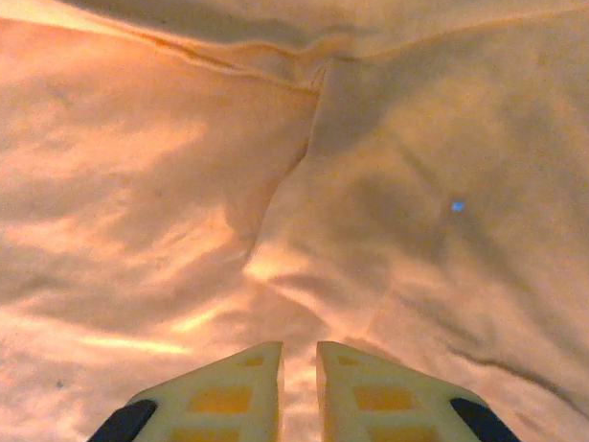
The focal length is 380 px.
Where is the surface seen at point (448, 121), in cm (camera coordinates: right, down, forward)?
(5.0, -3.3, 12.2)

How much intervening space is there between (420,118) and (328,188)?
0.038 meters

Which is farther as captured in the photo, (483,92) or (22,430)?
(22,430)

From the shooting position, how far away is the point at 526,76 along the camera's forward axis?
0.383ft

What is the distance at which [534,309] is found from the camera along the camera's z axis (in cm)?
12.6

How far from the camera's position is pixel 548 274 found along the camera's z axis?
124 mm

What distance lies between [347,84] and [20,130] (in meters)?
0.129

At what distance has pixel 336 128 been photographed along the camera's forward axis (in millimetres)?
128

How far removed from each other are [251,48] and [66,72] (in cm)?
7.3

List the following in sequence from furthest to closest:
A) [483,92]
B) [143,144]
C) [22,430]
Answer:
[22,430], [143,144], [483,92]

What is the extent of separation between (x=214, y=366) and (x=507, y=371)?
109 mm

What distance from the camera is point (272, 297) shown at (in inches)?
5.53

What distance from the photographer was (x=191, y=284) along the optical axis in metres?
0.145

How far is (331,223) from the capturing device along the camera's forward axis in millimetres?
133

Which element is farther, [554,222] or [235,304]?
[235,304]

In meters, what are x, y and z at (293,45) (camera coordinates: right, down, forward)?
(0.000, -0.059, 0.127)

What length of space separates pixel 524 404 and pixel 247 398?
0.116m

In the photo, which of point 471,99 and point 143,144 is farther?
point 143,144

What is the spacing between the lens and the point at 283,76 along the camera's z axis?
0.128 meters

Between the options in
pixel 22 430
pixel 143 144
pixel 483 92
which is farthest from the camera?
pixel 22 430

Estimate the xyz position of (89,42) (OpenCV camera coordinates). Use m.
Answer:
(-0.076, -0.066, 0.138)

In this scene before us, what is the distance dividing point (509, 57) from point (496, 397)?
0.379 feet

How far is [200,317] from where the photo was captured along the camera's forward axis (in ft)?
0.478
